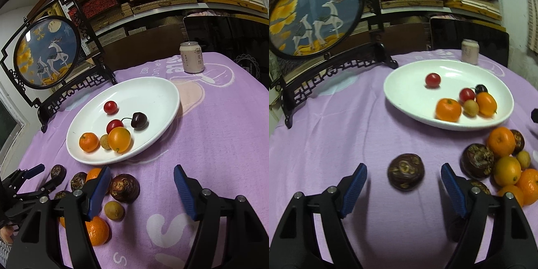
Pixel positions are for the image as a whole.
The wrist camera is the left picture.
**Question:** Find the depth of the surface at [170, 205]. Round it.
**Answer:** 13 cm

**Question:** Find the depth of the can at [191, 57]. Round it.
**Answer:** 27 cm

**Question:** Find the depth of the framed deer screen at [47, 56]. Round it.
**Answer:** 33 cm

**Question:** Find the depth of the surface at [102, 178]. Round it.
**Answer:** 10 cm

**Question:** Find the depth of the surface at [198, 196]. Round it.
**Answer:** 7 cm

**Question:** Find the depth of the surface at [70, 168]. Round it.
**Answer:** 24 cm

